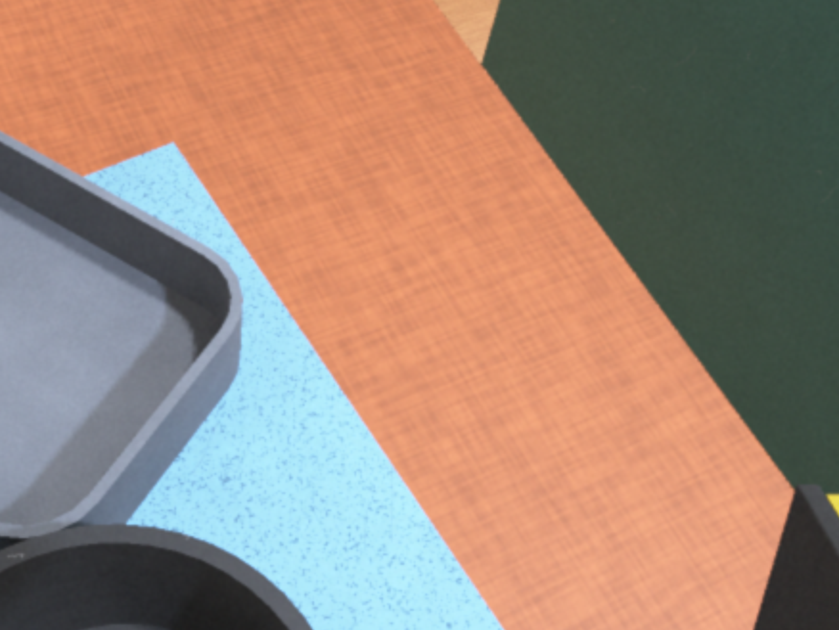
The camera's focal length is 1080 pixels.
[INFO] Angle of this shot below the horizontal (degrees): 56
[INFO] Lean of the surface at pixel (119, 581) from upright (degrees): 7
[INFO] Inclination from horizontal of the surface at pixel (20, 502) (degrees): 0
